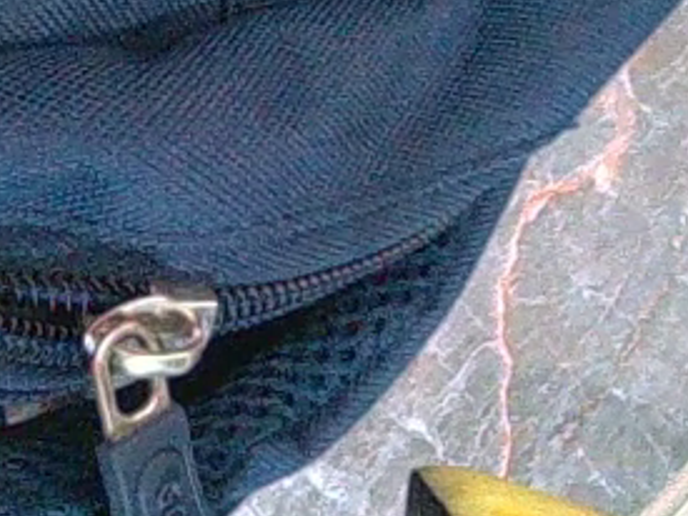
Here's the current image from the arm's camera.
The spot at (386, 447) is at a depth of 20.0 cm.
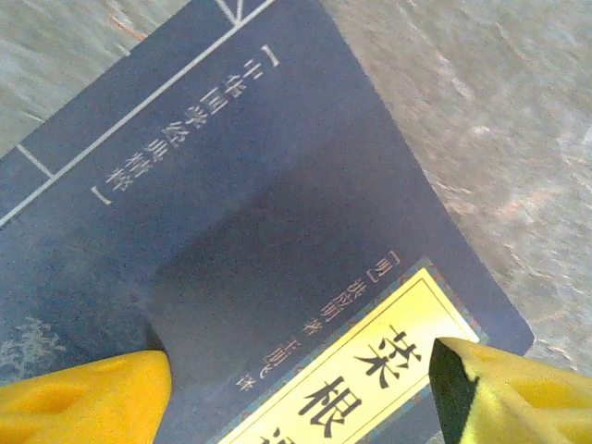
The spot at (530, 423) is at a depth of 5.6 cm.
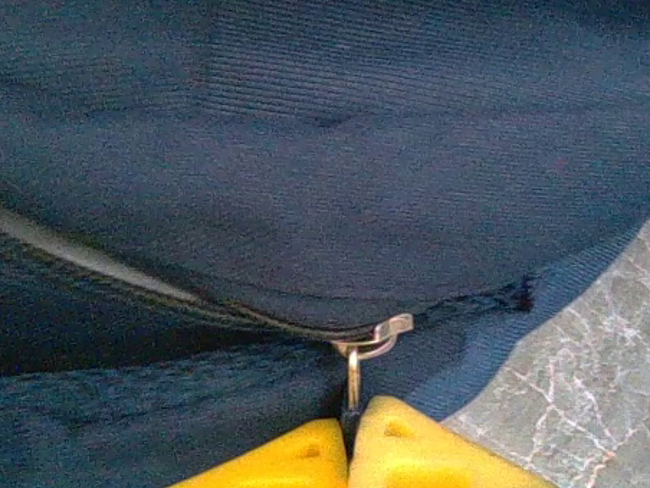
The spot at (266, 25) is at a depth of 8.2 cm.
